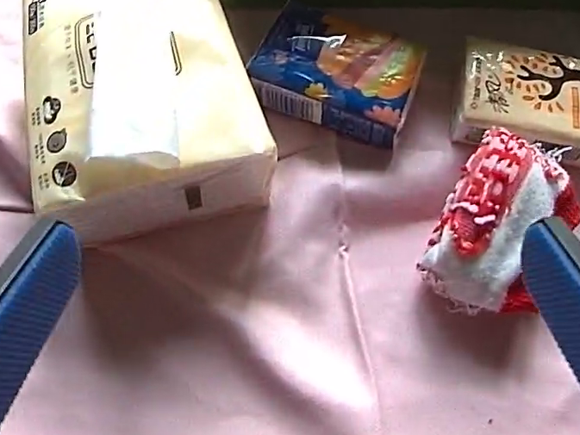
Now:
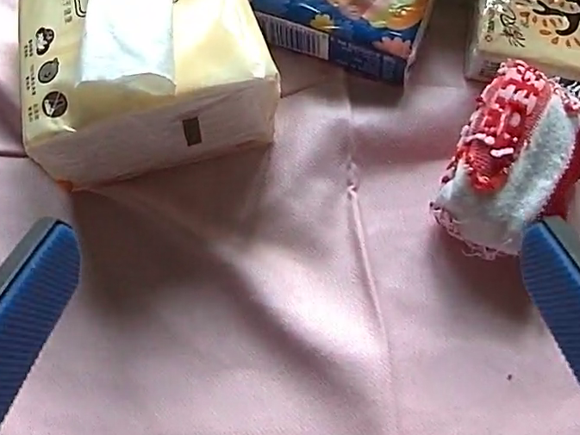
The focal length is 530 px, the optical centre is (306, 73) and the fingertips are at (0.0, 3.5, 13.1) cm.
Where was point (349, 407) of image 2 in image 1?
out of view
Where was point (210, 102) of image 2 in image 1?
[212, 174]
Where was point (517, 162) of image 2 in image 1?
[498, 228]
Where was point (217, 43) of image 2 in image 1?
[218, 121]
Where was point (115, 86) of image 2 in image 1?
[123, 161]
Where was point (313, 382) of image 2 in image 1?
[307, 427]
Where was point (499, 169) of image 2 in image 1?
[482, 235]
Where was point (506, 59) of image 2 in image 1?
[490, 126]
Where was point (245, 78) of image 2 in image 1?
[244, 154]
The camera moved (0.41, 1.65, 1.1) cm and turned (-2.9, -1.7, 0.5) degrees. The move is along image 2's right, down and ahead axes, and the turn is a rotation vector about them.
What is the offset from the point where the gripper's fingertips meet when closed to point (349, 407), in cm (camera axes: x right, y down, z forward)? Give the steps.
Match in image 1: out of view, so can't triangulate
Depth ≈ 15.1 cm
Right of the camera ≈ 1.4 cm
Down from the camera ≈ 11.2 cm
Offset = (right, down, depth) − fingertips = (1.4, 11.2, 15.1) − (0.0, 3.5, 13.1) = (1.4, 7.7, 2.0) cm
Would closing now pinch that exact spot? no
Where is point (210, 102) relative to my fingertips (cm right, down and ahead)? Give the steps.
Match in image 1: (212, 174)
Lens distortion: small
With the camera's turn undone = (212, 174) rotated by (2.9, 1.7, -0.5) degrees = (230, 147)
Parallax in y = 147 − 102 = 45 px
Pixels from centre = 147 − 73 = 74 px
Depth = (focal length × move down − pixels from centre × move ahead) ÷ parallax = (530 × 1.65 − 74 × 1.1) ÷ 45 = (874.5 − 81.4) ÷ 45 = 793.1 ÷ 45 = 17.6 cm
Right of the camera = (x − centre x) × depth ÷ focal length = (210 − 306) × 17.6 ÷ 530 = -3.2 cm
Down from the camera = (y − centre y) × depth ÷ focal length = (102 − 73) × 17.6 ÷ 530 = 1.0 cm
Offset = (right, down, depth) − fingertips = (-3.2, 1.0, 17.6) − (0.0, 3.5, 13.1) = (-3.2, -2.5, 4.5) cm
Would closing now pinch that exact spot? no
